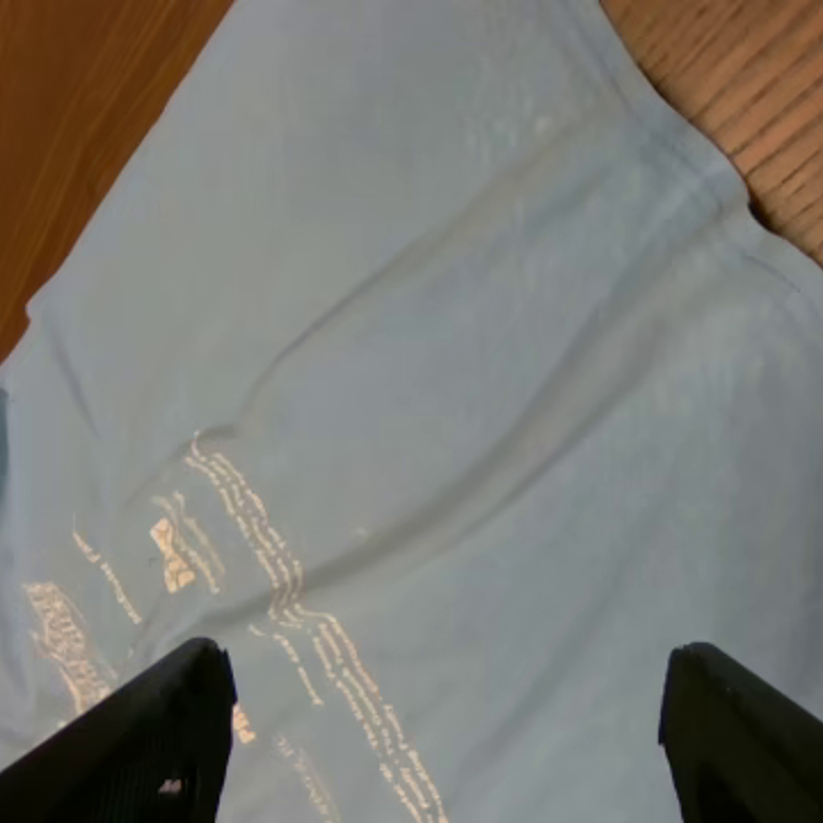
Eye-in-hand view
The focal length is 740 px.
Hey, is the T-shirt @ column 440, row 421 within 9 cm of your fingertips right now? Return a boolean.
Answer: false
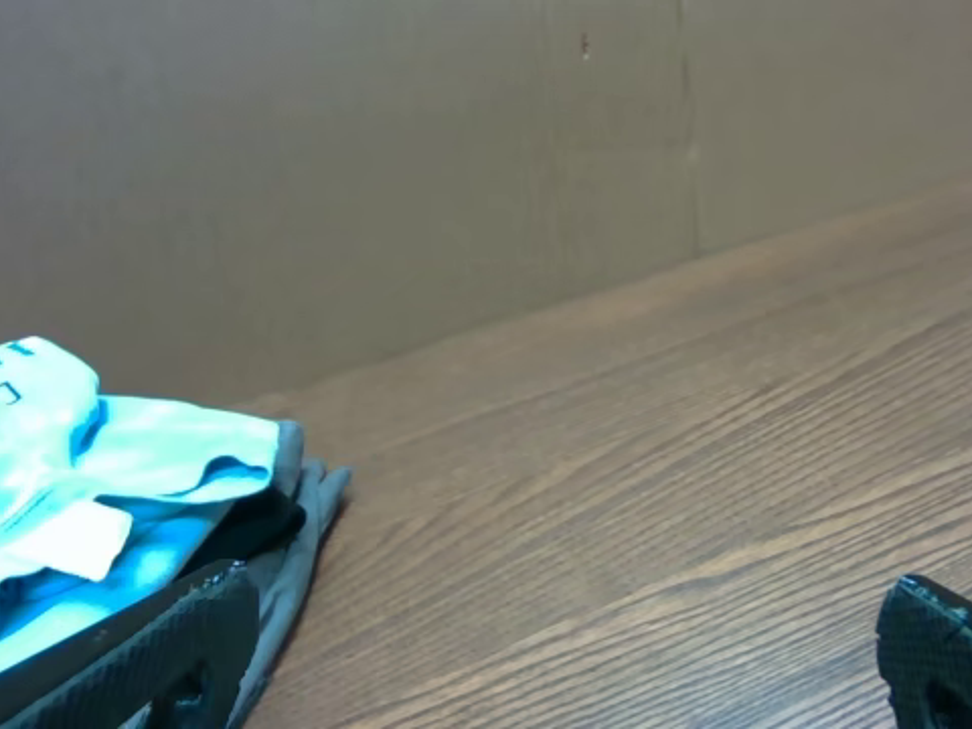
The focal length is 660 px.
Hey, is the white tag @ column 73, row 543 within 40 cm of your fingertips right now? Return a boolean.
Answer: true
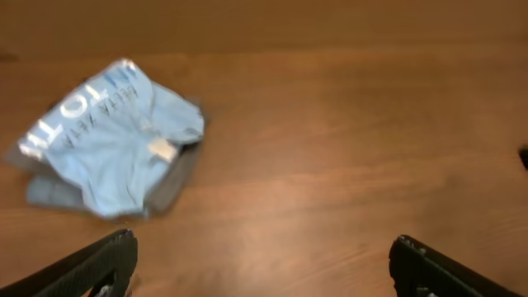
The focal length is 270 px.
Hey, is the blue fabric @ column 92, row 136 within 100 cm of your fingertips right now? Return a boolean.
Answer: true
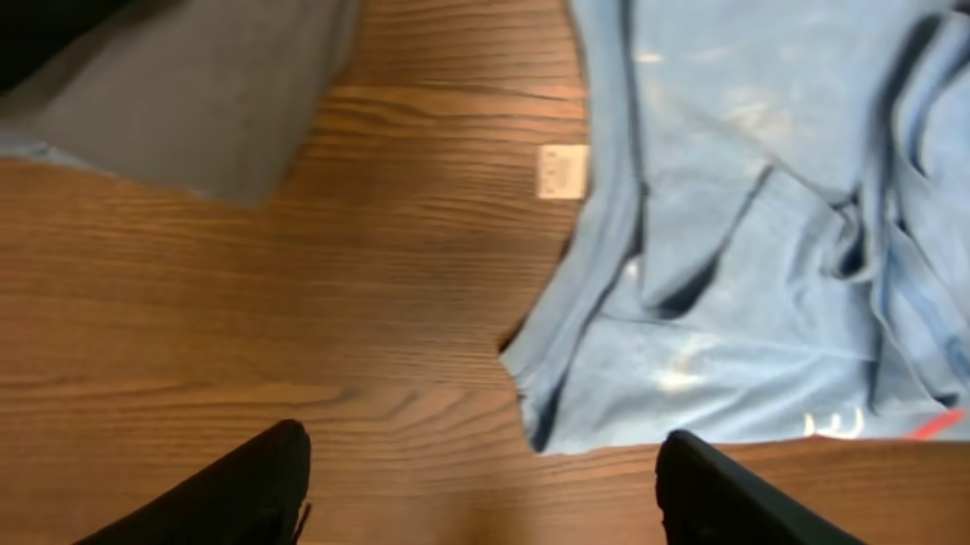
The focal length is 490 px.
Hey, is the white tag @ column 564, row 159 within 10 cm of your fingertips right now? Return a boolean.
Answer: false
